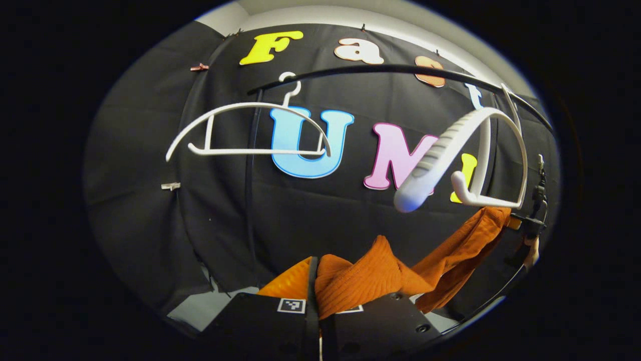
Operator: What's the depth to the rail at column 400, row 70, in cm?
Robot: 14.9
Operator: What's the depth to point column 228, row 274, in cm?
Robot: 78.8
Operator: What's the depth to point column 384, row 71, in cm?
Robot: 16.6
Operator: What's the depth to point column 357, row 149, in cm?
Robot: 57.5
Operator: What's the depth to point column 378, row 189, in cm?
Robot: 59.0
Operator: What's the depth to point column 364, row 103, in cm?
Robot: 54.4
